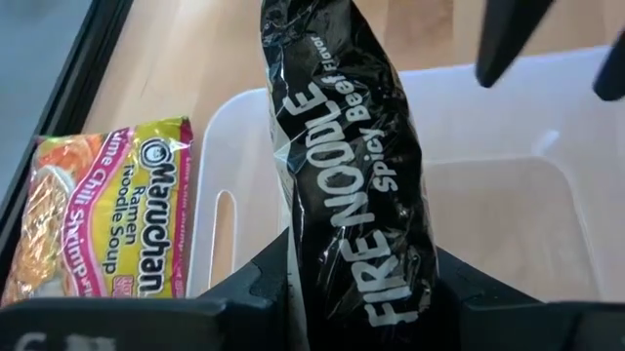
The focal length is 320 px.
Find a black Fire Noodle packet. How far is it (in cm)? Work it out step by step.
Pixel: (344, 136)
Endpoints: (280, 179), (420, 165)
Apparent size = √((420 − 280)² + (179 − 165)²) = 141 px
True size ≈ 3.0 cm
Depth = focal length × true size / apparent size = 320 × 3.0 / 141 = 6.8 cm
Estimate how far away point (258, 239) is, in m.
0.202
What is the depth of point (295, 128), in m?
0.071
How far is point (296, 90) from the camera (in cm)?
7.3
